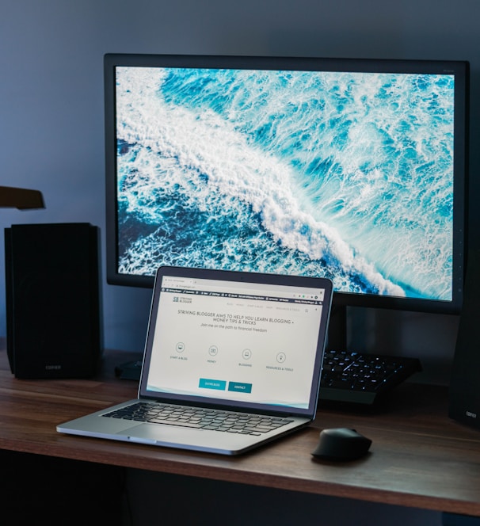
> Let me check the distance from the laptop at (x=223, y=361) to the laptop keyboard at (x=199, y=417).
It's about 0.4 feet.
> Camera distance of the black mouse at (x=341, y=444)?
It's 5.4 feet away.
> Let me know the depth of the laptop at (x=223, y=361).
That's 6.2 feet.
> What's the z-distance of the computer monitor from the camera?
Depth: 6.7 feet.
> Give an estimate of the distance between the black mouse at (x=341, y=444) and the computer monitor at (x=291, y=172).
Best guess: 1.9 feet.
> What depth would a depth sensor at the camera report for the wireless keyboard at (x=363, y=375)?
6.4 feet or so.
